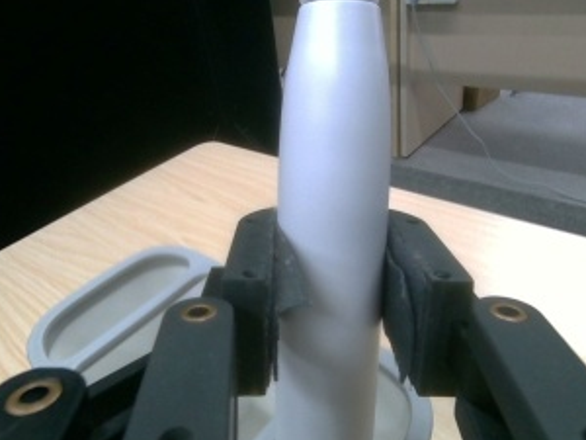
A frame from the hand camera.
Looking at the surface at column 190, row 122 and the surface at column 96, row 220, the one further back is the surface at column 190, row 122.
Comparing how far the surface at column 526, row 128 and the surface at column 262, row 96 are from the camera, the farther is the surface at column 526, row 128.
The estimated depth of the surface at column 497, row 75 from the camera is 52.4in.
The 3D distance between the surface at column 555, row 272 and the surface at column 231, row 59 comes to 35.6in.
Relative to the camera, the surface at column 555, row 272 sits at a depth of 12.1in.
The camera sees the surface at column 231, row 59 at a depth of 40.4in.
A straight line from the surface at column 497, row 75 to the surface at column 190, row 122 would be 38.4in long.
